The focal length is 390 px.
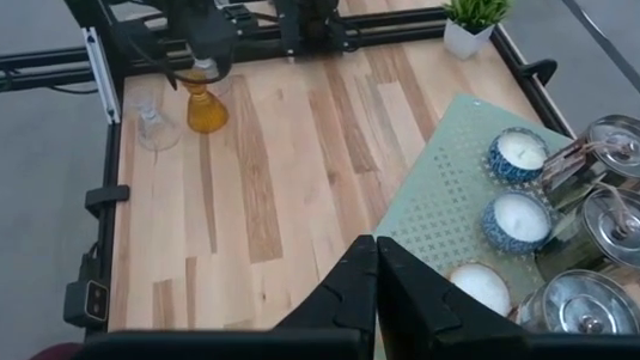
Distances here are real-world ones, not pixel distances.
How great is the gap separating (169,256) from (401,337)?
0.528 m

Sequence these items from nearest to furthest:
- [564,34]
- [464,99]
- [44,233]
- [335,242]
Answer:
1. [464,99]
2. [335,242]
3. [44,233]
4. [564,34]

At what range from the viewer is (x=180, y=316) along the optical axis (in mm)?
505

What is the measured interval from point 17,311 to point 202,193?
1203 mm

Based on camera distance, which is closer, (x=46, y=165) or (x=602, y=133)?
(x=602, y=133)

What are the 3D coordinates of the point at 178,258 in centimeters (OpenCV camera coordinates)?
(-19.5, 11.0, 54.5)

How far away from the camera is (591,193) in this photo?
32.6 cm

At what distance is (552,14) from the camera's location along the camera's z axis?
226.3 cm

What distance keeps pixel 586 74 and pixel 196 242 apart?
88.42 inches

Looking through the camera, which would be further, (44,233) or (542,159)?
(44,233)

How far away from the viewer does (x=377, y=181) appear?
61.1 centimetres

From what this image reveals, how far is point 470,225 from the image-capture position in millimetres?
403

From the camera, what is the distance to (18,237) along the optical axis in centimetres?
148.4

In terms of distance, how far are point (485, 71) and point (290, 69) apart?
1.237ft

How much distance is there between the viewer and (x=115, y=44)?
2.261 feet

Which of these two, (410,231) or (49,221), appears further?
(49,221)

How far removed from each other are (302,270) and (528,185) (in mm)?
305

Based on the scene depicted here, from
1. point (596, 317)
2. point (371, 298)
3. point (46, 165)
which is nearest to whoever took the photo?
point (371, 298)

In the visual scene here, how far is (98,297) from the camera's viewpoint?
19.34 inches

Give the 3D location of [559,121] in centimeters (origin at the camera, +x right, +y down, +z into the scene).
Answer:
(41.7, -10.2, 65.4)

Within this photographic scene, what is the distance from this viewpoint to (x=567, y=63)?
6.690 feet

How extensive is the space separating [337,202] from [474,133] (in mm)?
223

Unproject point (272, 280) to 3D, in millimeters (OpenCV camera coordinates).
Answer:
(-64, 137, 528)
